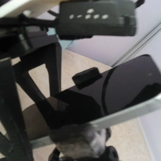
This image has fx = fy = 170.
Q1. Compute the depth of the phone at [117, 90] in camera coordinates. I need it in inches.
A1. 4.5

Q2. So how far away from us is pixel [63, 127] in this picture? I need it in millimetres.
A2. 107

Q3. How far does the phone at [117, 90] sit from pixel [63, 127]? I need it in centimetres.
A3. 4.3

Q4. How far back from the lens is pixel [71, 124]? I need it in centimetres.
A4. 10.6

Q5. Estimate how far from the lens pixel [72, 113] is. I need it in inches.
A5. 4.6

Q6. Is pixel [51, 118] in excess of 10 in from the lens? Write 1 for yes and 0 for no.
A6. 0

